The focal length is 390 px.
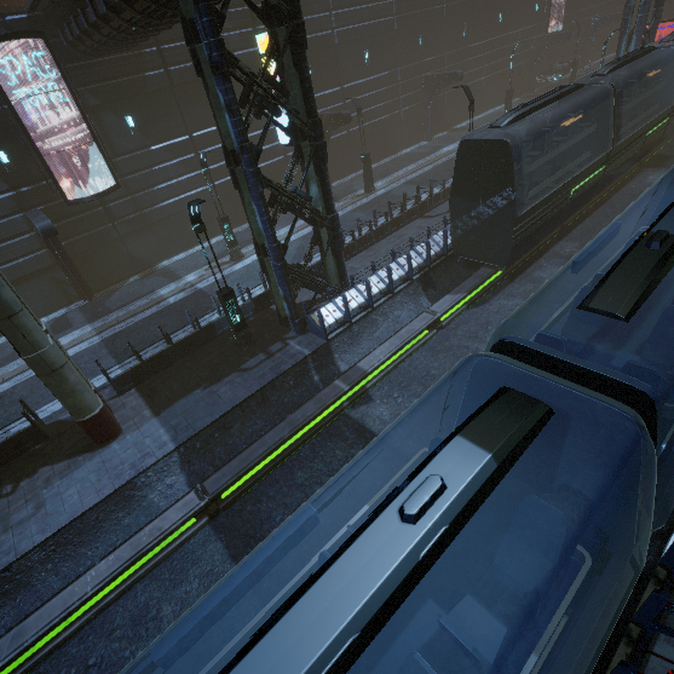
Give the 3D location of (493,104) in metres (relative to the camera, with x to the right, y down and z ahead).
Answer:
(15.89, -23.75, 40.22)

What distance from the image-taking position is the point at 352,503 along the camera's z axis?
10091mm

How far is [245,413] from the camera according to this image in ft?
40.6

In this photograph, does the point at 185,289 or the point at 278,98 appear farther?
the point at 185,289

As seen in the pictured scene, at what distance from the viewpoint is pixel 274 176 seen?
2654cm

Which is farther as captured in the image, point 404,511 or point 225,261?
point 225,261

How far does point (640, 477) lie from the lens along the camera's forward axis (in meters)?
4.49

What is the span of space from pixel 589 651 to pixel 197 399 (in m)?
11.3

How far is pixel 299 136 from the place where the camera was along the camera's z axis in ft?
41.4

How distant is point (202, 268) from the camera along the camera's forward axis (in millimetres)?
21512

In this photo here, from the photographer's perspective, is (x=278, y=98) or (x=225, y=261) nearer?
(x=278, y=98)

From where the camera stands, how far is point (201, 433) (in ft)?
38.4

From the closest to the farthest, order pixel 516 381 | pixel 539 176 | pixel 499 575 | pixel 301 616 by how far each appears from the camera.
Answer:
pixel 301 616 → pixel 499 575 → pixel 516 381 → pixel 539 176

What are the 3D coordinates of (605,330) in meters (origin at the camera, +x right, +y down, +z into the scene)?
(5.06, -0.11, 7.48)

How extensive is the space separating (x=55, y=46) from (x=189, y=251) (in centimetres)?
1088

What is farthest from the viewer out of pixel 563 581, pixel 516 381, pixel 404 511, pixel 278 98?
pixel 278 98

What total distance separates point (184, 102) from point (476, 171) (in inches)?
661

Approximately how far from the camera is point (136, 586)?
9345 mm

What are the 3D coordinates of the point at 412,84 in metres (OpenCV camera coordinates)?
(6.03, -20.51, 31.71)

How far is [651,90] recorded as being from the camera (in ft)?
63.7

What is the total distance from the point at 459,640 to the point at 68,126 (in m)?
24.2

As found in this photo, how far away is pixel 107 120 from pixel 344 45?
55.2 ft

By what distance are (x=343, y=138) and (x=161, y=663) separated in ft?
102
